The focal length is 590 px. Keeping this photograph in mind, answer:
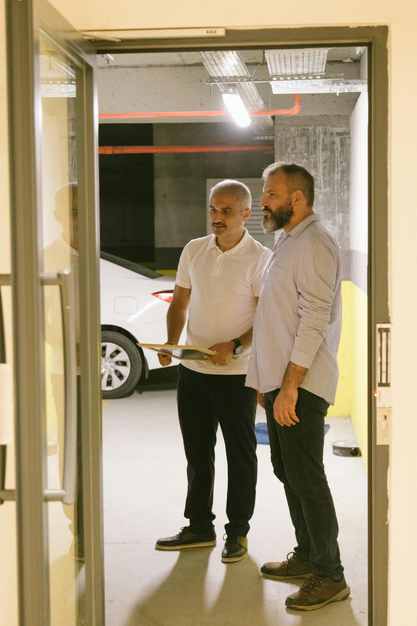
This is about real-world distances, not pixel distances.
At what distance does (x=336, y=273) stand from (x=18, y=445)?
1383mm

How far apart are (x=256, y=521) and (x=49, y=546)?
1.86 m

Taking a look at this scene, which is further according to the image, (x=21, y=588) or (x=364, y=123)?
(x=364, y=123)

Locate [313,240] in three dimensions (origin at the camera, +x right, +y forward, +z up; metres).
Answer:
(0.41, 2.33, 0.28)

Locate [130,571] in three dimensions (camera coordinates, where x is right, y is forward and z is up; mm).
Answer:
(-366, 2783, -1209)

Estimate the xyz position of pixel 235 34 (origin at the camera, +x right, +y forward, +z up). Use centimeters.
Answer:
(9, 193, 90)

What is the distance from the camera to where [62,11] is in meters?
1.96

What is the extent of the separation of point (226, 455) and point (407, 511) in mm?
1662

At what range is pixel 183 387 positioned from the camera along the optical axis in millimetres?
2930

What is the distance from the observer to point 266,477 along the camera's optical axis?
13.1 ft

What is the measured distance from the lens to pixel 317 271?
229 centimetres

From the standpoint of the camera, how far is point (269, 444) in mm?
2609

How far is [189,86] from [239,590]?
15.5ft

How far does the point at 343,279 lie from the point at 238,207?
2905 millimetres

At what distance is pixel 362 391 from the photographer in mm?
4332

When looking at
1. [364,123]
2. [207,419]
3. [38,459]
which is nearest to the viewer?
[38,459]

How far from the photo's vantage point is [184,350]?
2764 mm

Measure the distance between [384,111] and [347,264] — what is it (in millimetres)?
3630

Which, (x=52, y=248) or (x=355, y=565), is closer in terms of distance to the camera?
(x=52, y=248)

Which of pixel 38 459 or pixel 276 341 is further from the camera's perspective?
pixel 276 341

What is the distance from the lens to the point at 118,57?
5609 mm

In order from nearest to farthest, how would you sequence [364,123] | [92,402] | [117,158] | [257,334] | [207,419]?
[92,402], [257,334], [207,419], [364,123], [117,158]

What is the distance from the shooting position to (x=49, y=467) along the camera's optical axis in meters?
1.74
